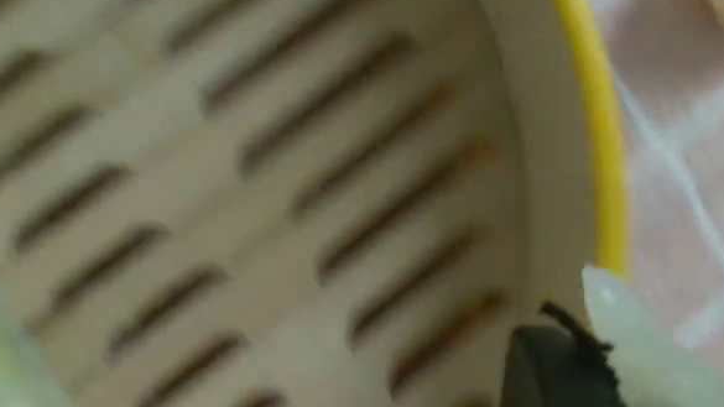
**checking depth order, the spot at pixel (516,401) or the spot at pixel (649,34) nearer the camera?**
The spot at pixel (516,401).

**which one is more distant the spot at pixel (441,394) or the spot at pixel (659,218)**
The spot at pixel (659,218).

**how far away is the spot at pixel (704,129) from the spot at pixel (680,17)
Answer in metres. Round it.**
0.03m.

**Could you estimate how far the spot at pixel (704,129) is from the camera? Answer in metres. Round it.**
0.33m.

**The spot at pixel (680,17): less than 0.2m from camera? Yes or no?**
No.

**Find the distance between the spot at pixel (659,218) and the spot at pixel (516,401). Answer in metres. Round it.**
0.22m.

